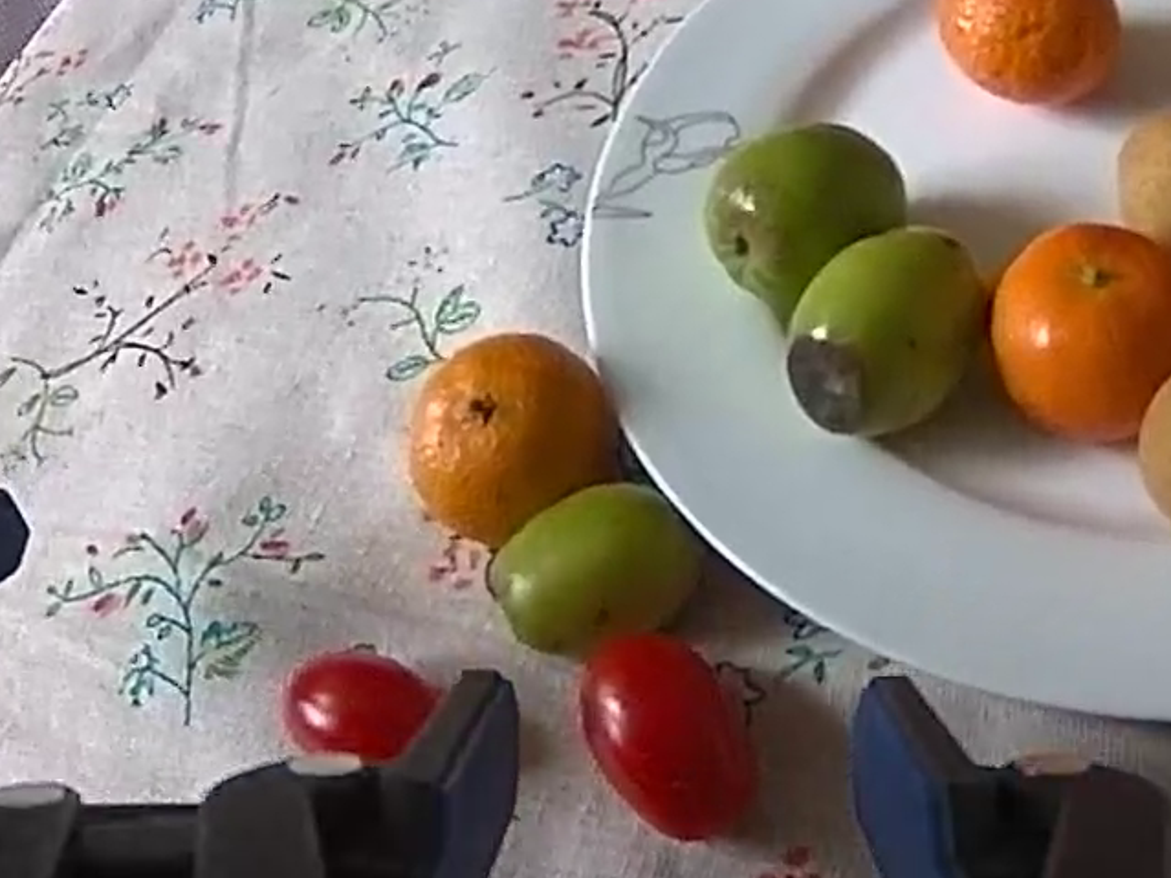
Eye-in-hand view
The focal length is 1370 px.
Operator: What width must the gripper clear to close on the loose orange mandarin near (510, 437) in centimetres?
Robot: 3.5
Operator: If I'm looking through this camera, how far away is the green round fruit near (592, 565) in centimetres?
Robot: 19.5
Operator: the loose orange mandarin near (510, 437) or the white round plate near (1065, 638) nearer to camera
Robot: white round plate
